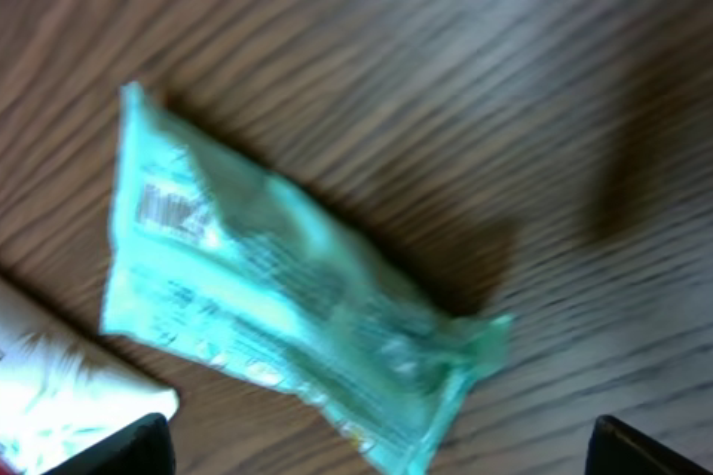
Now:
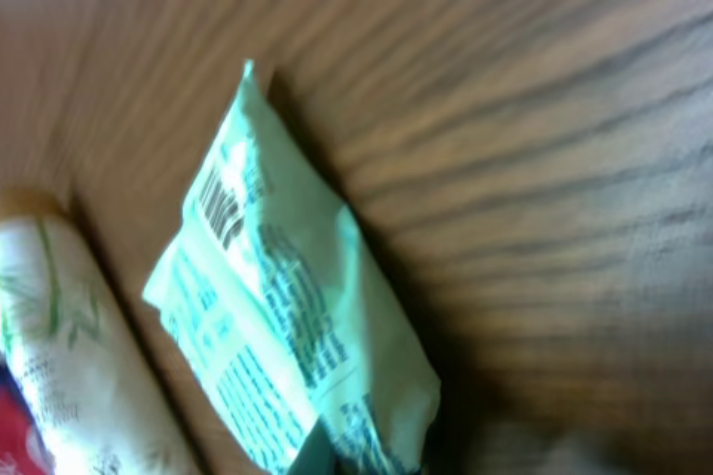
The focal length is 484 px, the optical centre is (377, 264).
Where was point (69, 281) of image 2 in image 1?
out of view
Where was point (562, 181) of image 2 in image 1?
out of view
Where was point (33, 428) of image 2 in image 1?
out of view
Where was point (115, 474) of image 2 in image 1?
[0, 361]
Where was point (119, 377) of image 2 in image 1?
out of view
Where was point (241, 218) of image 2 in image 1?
moved
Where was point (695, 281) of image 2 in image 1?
out of view
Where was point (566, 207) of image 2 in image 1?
out of view
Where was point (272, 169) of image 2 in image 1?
moved
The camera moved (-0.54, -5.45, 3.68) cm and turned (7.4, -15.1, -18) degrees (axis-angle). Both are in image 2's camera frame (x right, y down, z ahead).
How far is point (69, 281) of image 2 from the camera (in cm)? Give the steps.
In image 1: out of view, so can't triangulate
Depth by eye: about 21.3 cm
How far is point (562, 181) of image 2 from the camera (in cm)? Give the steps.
In image 1: out of view, so can't triangulate
Depth by eye: about 8.8 cm
